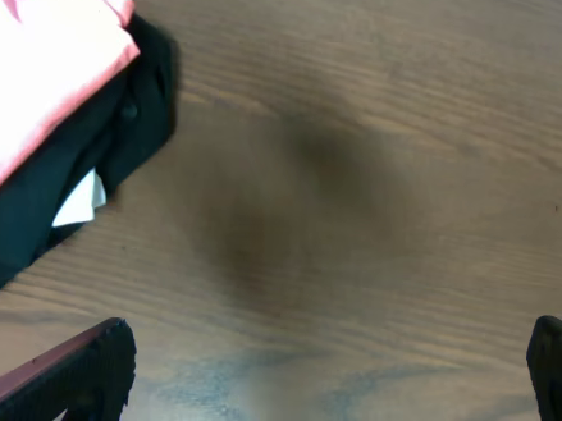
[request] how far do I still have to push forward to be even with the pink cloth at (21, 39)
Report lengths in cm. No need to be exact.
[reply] 16 cm forward.
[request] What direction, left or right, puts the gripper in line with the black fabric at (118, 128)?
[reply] Going by the photo, left.
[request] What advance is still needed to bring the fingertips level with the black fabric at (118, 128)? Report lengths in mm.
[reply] Roughly 210 mm ahead of the tips.
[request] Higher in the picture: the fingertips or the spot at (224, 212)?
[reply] In the picture, the spot at (224, 212) appears higher than the fingertips.
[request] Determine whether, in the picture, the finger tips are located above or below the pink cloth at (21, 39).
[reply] In the picture, the finger tips are below the pink cloth at (21, 39).
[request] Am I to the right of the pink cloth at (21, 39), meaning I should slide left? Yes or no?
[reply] yes
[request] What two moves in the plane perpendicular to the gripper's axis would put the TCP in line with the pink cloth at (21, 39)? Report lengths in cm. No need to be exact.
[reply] You'd move 16 cm left and 5 cm up.
